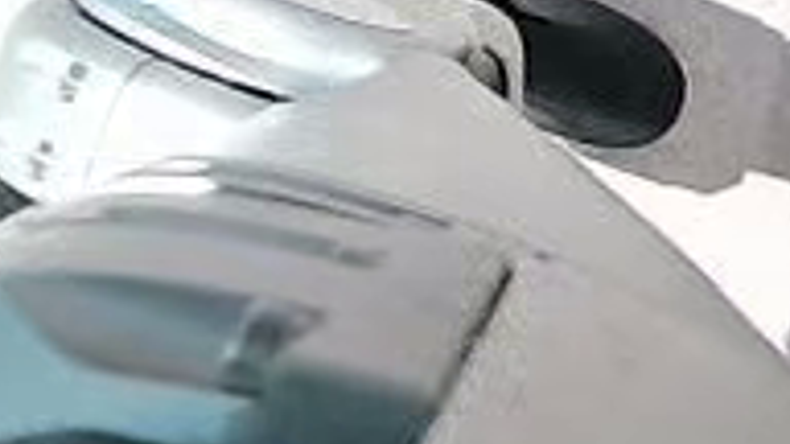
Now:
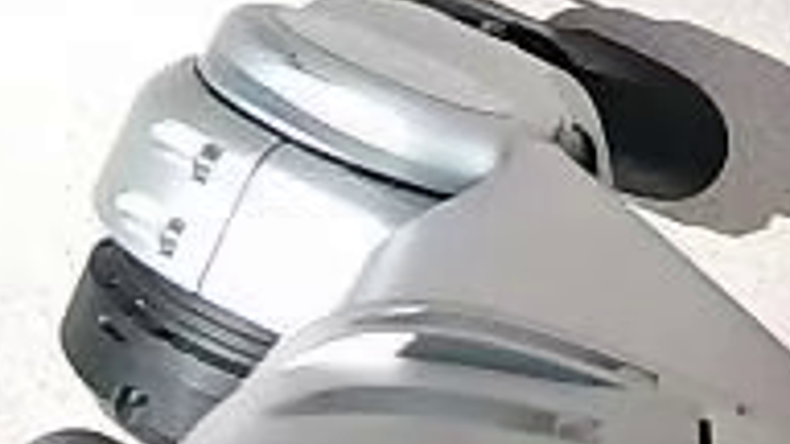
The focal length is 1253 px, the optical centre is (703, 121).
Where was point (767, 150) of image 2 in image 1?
[734, 103]
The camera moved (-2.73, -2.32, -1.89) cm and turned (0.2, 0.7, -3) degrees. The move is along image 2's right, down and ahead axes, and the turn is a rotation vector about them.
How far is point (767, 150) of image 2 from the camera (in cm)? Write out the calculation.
Match in image 1: (734, 103)
Lens distortion: small
With the camera's turn undone = (734, 103) rotated by (-0.2, -0.7, 3) degrees = (719, 109)
Shift in x = 719 - 767 = -48 px
Pixels from centre = 719 - 703 = 16 px
Depth = (focal length * move right - pixels from centre * move ahead) / shift = (1253 * (-2.73) - 16 * (-1.89)) / (-48) = (-3420.69 - (-30.24)) / (-48) = -3390.45 / (-48) = 70.6 cm
